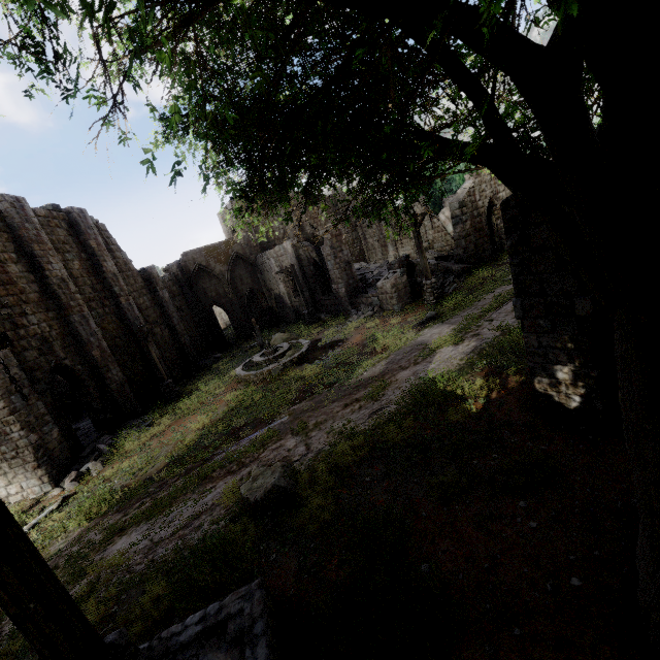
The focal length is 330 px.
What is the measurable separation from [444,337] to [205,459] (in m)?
9.54

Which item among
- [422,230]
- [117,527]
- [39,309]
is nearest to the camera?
[117,527]

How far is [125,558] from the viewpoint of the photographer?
7.48m

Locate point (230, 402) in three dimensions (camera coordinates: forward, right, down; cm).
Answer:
(1480, -446, 326)

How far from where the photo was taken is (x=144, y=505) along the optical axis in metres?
9.40

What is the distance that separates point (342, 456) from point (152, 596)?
4518mm

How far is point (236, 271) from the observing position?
33.8 meters

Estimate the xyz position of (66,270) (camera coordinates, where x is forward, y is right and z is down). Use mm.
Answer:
(17625, -14072, -3167)

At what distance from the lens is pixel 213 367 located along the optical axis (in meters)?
23.9

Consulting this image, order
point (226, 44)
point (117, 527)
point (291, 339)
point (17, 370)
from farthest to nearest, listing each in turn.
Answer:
point (291, 339) → point (17, 370) → point (117, 527) → point (226, 44)

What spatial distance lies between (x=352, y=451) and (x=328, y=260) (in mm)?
16236

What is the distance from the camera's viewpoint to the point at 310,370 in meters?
14.0

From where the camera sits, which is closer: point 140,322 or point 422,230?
point 140,322

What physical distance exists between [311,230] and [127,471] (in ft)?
103

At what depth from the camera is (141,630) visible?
18.8ft

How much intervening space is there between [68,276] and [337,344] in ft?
47.2

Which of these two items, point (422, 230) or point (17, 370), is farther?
point (422, 230)

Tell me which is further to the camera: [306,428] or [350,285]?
[350,285]

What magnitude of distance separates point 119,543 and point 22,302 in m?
12.3

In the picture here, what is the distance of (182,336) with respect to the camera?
26.6 meters

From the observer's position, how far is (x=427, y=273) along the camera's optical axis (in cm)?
1769

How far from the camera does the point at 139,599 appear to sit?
20.4 ft

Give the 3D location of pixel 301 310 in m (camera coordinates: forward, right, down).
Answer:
(30.48, -2.62, -1.76)
